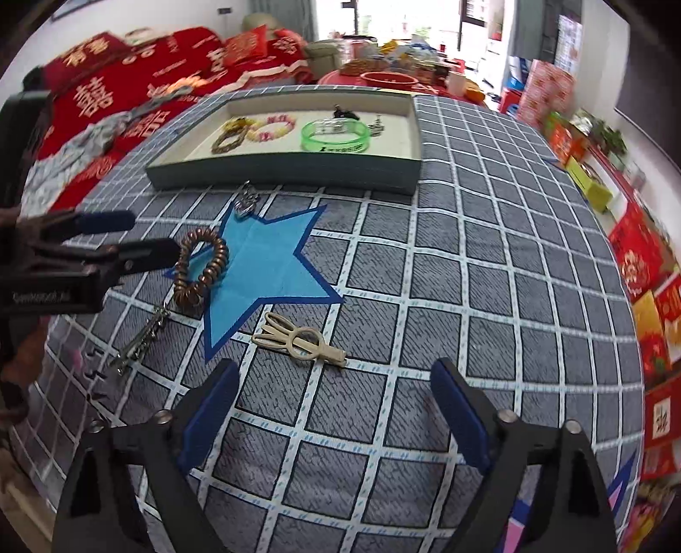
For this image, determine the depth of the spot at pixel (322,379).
130 mm
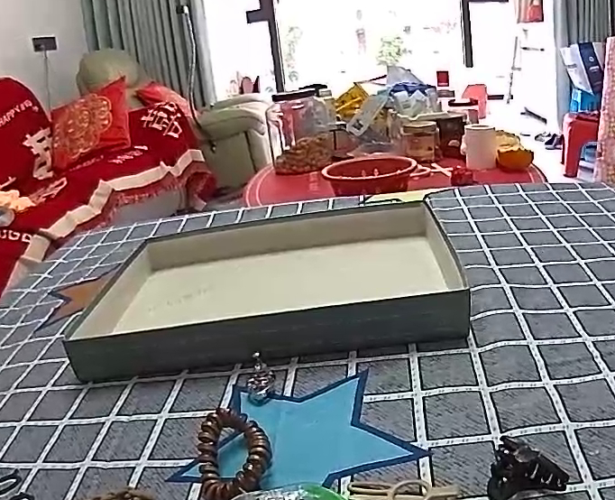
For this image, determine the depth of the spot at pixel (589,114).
2771 mm
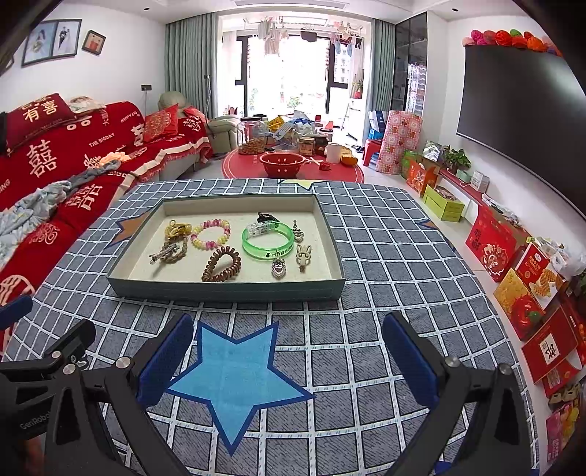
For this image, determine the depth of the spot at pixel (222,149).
2346 mm
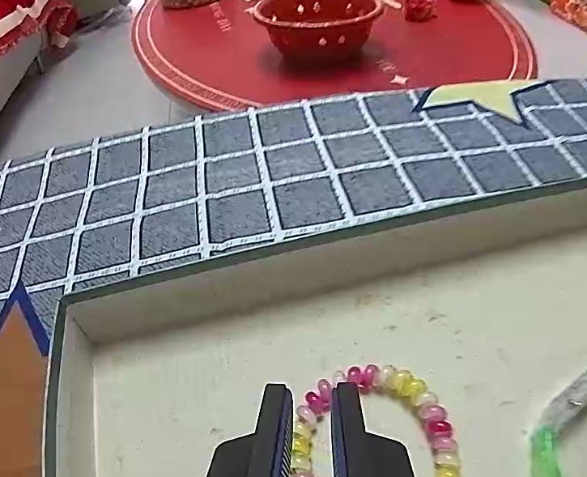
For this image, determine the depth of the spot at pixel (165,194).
300 mm
